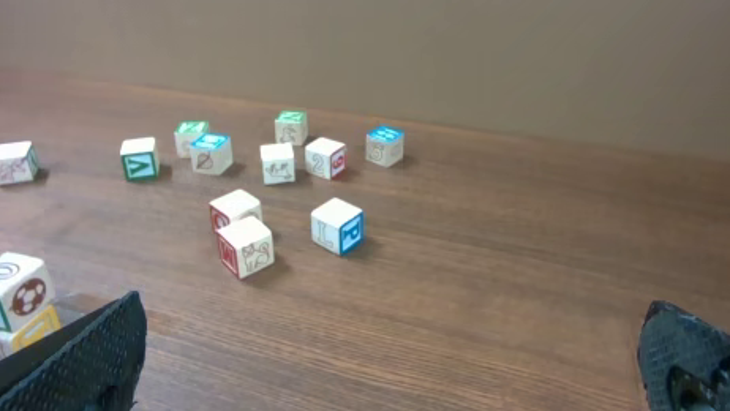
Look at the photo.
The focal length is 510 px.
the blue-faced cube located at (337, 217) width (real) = 4 cm
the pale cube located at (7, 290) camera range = 28 cm
